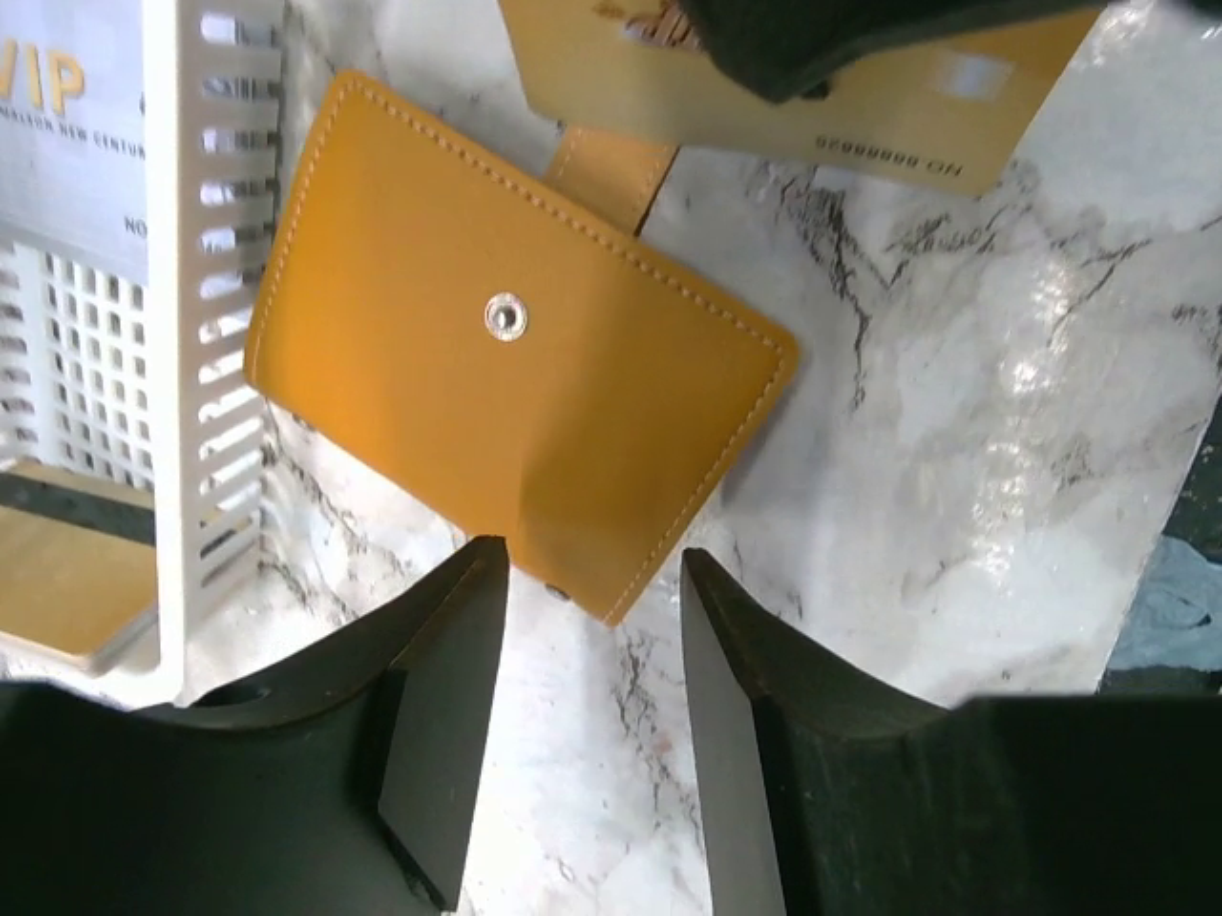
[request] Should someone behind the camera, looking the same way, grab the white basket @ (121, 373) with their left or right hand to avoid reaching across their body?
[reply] left
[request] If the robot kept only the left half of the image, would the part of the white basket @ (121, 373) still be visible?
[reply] yes
